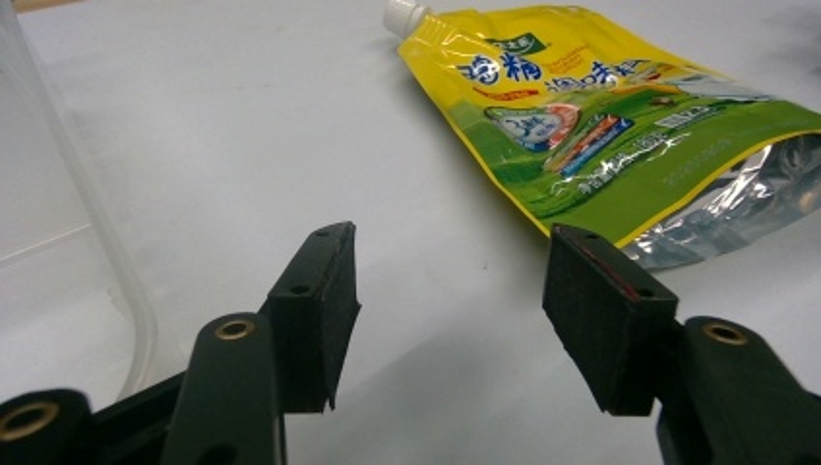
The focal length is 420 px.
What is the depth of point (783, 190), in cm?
14.6
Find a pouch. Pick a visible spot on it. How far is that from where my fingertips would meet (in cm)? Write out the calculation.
Where the fingertips would meet: at (446, 260), depth ≈ 11.4 cm
Pouch: at (622, 117), depth ≈ 15.0 cm
Forward = object depth - fingertip depth = 15.0 - 11.4 = 3.6 cm
Right of the fingertips ≈ 6.6 cm
Down from the fingertips ≈ -4.9 cm
Straight-line distance = sqrt(forward^2 + right^2 + down^2) = sqrt(3.6^2 + 6.6^2 + (-4.9)^2) = 9.0 cm
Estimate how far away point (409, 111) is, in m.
0.205
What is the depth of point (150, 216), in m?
0.157
